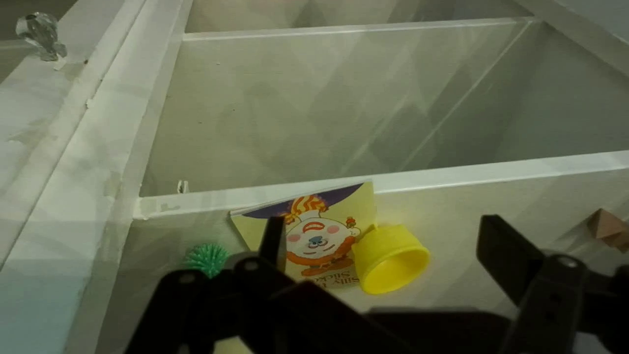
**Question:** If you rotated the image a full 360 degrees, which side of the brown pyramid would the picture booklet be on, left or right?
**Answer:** Left

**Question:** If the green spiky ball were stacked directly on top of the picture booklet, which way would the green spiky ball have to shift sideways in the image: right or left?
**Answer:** Right

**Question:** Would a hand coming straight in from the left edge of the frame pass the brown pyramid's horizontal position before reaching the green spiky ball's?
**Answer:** No

